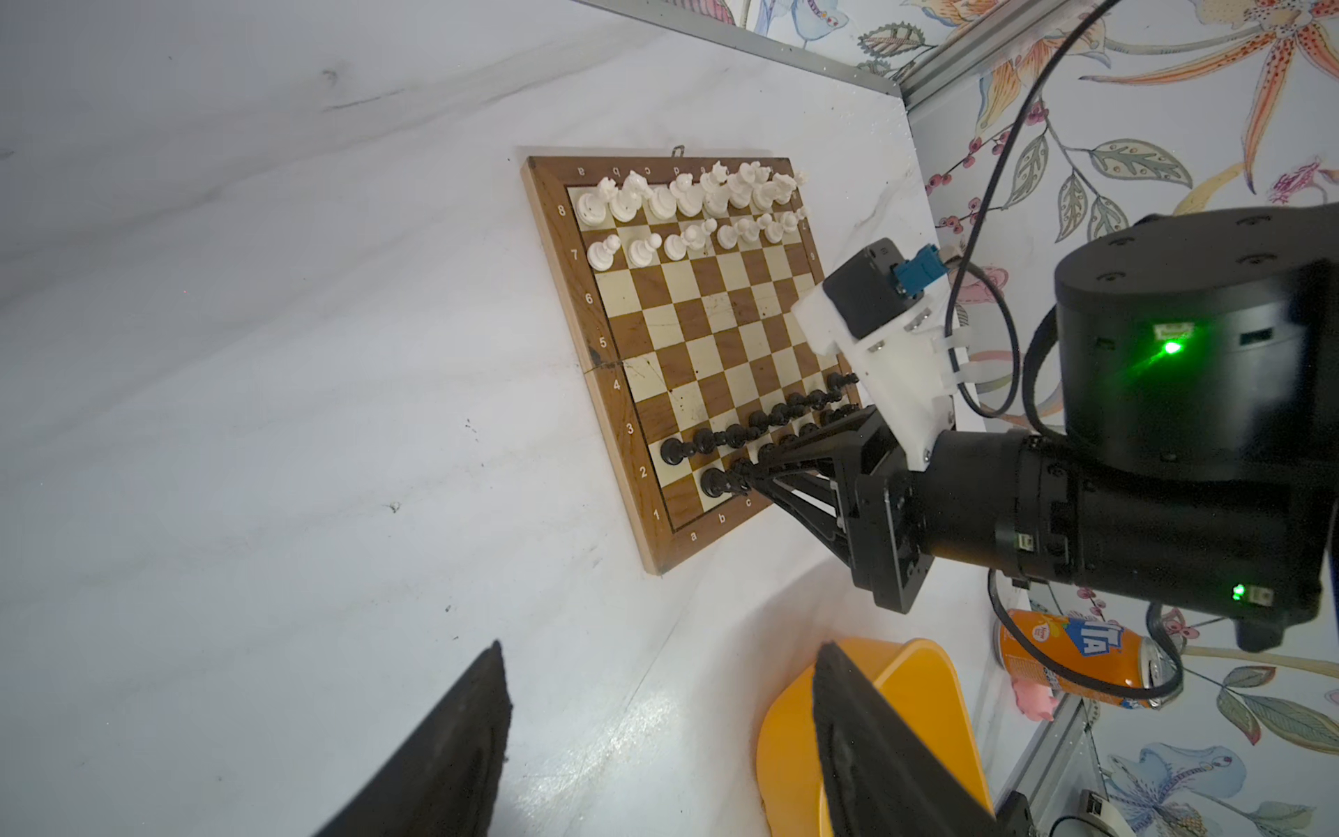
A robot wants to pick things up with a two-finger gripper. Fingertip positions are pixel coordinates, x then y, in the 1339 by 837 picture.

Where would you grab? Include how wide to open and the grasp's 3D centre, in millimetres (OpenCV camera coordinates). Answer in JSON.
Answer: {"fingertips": [[558, 235], [643, 272]], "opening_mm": 57, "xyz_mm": [-36, -85, 282]}

